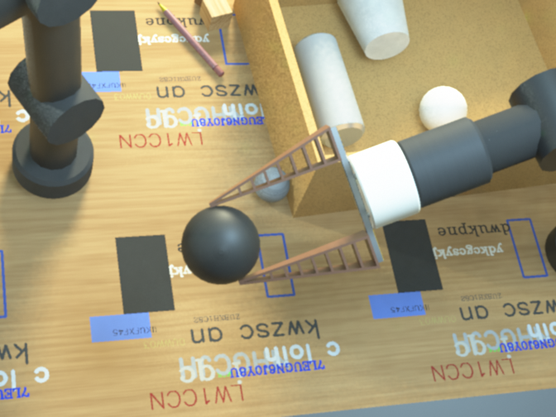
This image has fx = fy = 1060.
the spot at (396, 180) distance to camera (mm) ... 863
farthest of the spot at (202, 230) and the block at (215, 14) ... block at (215, 14)
the can at (328, 87) to the block at (215, 14) dist (mm) ... 170
camera depth of the can at (328, 87) (mm) ... 1227
